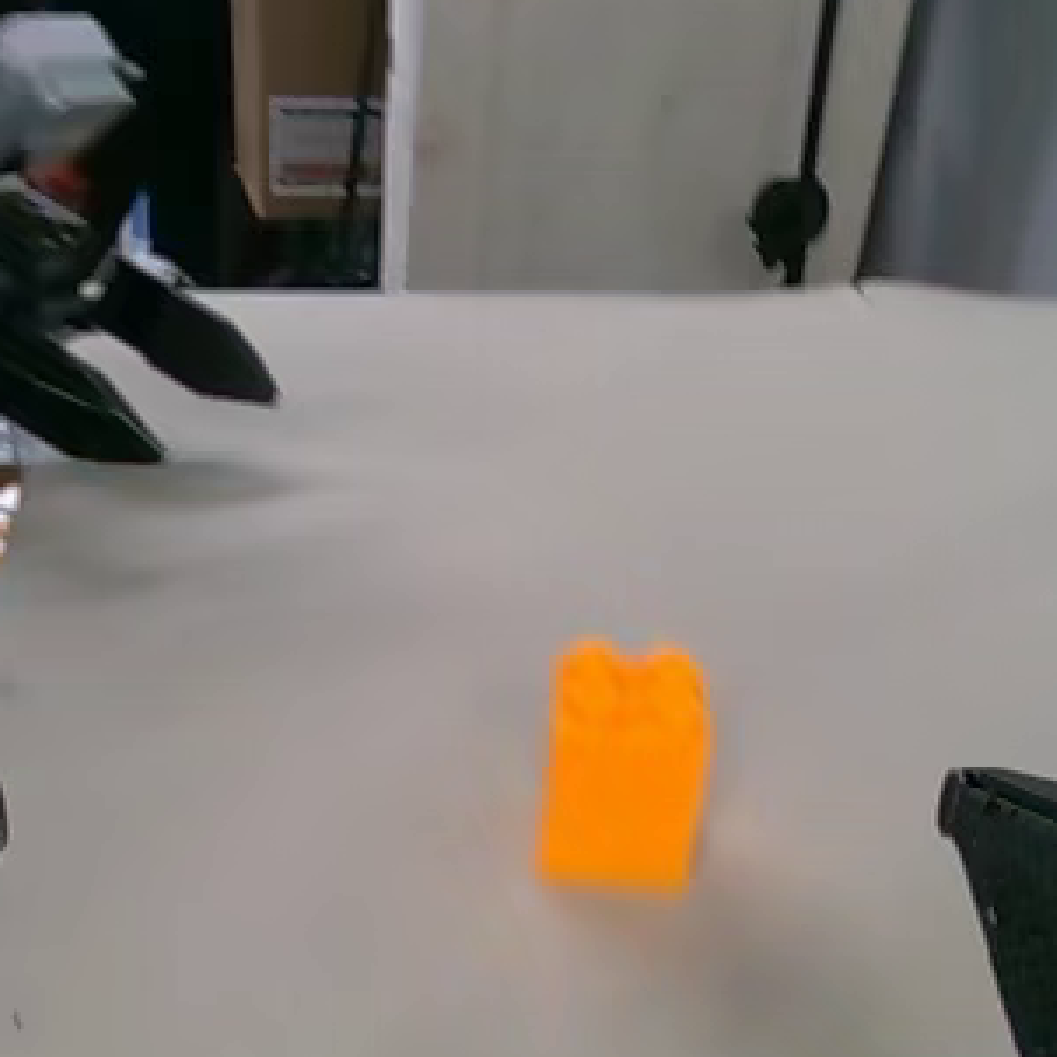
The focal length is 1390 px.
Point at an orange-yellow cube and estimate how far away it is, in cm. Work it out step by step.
Location: (628, 771)
Endpoints: (616, 883), (638, 661)
Apparent size = √((638 − 616)² + (883 − 661)²) = 223 px
True size ≈ 4.5 cm
Depth = focal length × true size ÷ apparent size = 1390 × 4.5 ÷ 223 = 28.0 cm
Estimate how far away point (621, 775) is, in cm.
26.9
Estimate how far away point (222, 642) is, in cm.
37.1
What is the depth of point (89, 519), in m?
0.44
